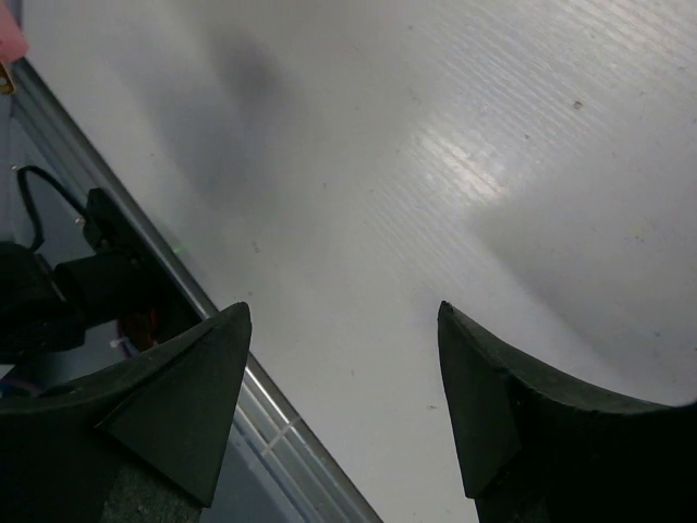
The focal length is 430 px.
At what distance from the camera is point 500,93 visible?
0.627 feet

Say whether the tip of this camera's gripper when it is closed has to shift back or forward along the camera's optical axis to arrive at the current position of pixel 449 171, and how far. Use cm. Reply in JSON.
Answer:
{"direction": "forward", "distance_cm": 6.5}

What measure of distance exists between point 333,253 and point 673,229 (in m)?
0.18

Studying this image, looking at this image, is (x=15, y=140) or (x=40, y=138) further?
(x=15, y=140)

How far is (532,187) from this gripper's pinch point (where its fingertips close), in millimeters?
108

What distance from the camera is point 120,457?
0.229 ft

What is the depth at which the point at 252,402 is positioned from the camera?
1.212 feet

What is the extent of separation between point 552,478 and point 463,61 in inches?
7.27

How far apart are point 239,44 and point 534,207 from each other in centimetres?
21.2

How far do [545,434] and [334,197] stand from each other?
21.4 cm

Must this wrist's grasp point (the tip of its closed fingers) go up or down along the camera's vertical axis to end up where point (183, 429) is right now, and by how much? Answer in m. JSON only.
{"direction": "down", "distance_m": 0.019}

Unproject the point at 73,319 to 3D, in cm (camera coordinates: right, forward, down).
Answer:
(-22.6, 33.7, 4.8)

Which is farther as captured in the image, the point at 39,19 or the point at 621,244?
the point at 39,19

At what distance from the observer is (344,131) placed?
245 millimetres

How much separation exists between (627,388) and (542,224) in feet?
0.27

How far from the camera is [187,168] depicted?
13.45 inches

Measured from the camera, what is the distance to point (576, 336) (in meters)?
0.20

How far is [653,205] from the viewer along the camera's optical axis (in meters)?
0.17

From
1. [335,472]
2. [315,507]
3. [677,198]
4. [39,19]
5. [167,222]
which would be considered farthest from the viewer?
[39,19]

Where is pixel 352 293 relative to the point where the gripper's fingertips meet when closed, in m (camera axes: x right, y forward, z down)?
(0.002, 0.123, 0.003)

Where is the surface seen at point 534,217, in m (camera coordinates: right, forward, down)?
(0.081, 0.196, -0.019)

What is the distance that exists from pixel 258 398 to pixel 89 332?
328 mm

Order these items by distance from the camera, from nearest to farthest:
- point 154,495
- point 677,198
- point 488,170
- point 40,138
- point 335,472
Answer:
point 154,495
point 677,198
point 488,170
point 335,472
point 40,138

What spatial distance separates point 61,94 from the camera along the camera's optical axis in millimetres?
436

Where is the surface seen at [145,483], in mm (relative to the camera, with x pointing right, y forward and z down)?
(-39, 78, 41)

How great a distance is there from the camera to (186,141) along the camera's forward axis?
1.093ft

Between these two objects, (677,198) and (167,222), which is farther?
(167,222)
